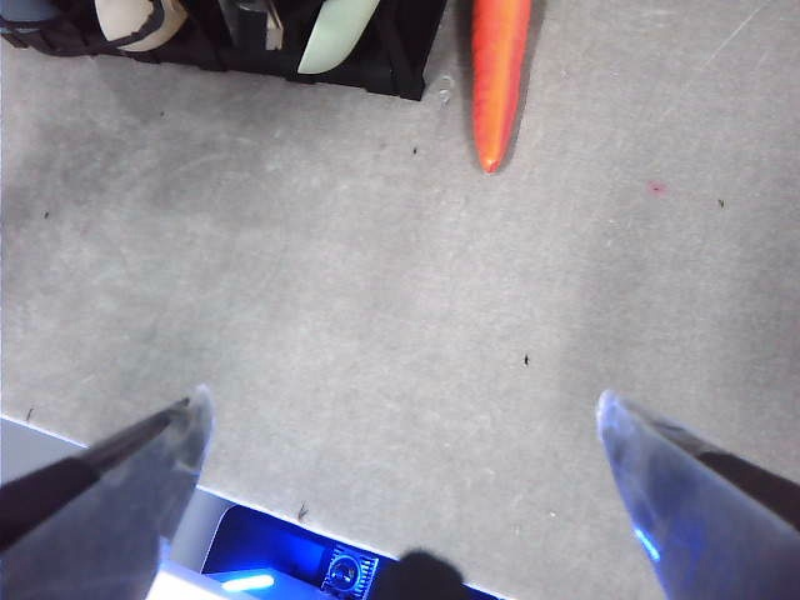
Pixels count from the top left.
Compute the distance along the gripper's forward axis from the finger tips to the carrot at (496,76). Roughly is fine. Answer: Roughly 28 cm.
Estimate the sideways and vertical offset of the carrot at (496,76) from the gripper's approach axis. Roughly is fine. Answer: 6 cm to the right and 7 cm up.
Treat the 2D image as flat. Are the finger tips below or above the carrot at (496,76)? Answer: Below.
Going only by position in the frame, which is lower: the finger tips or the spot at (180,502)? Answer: The spot at (180,502).
